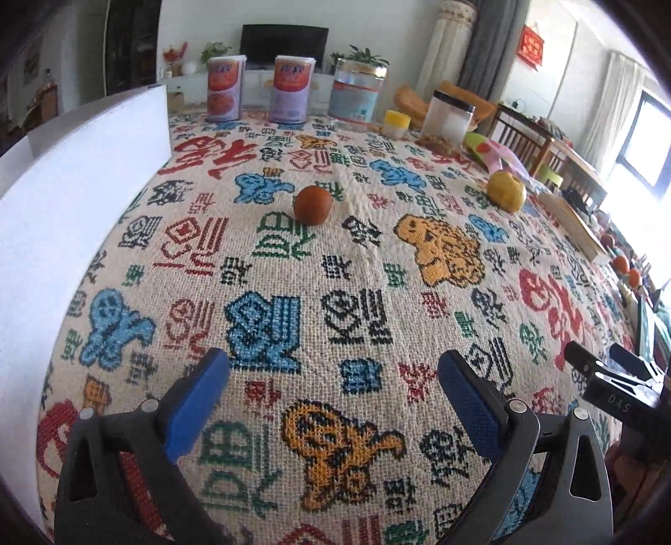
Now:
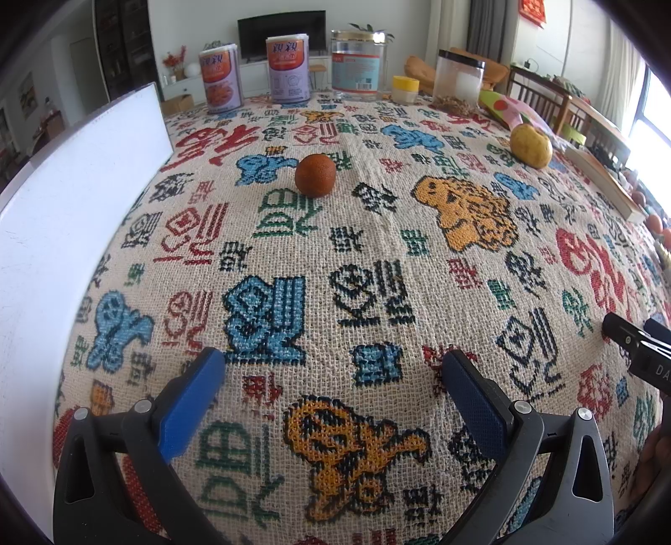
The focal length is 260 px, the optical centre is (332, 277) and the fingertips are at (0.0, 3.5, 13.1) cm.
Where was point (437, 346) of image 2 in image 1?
[410, 363]
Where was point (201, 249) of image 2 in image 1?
[203, 260]
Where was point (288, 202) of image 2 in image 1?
[285, 226]
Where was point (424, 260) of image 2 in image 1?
[401, 291]
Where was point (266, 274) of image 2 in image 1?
[265, 291]
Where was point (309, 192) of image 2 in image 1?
[305, 221]
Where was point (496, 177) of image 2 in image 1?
[470, 219]
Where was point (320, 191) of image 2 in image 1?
[315, 221]
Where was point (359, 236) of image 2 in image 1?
[347, 265]
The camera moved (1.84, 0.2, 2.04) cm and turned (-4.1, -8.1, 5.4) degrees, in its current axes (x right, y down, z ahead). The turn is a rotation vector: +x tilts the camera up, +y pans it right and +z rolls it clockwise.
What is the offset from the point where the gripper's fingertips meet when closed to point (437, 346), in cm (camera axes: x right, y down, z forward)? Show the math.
Match in image 1: (410, 363)
Lens distortion: small
Corrected for the turn = (410, 363) rotated by (4.1, 8.1, -5.4) degrees = (457, 337)
Parallax in x = 457 - 437 = 20 px
Pixels from centre = 457 - 332 = 125 px
Depth = (focal length * move right - pixels from centre * move ahead) / parallax = (260 * 1.84 - 125 * 2.04) / 20 = (478.4 - 255) / 20 = 223.4 / 20 = 11.2 cm
Right of the camera ~ 4.9 cm
Down from the camera ~ 3.2 cm
Offset = (right, down, depth) - fingertips = (4.9, 3.2, 11.2) - (0.0, 3.5, 13.1) = (4.9, -0.3, -1.9) cm
If I closed now, would that point be between the fingertips? maybe
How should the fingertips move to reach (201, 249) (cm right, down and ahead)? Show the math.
Match in image 1: (203, 260)
Lens distortion: small
Corrected for the turn = (203, 260) rotated by (4.1, 8.1, -5.4) degrees = (244, 253)
Parallax in x = 244 - 201 = 43 px
Pixels from centre = 244 - 332 = -88 px
Depth = (focal length * move right - pixels from centre * move ahead) / parallax = (260 * 1.84 - (-88) * 2.04) / 43 = (478.4 - (-179.52)) / 43 = 657.92 / 43 = 15.3 cm
Right of the camera ~ -8.5 cm
Down from the camera ~ -1.9 cm
Offset = (right, down, depth) - fingertips = (-8.5, -1.9, 15.3) - (0.0, 3.5, 13.1) = (-8.5, -5.4, 2.2) cm
If I closed now, would that point be between the fingertips? no
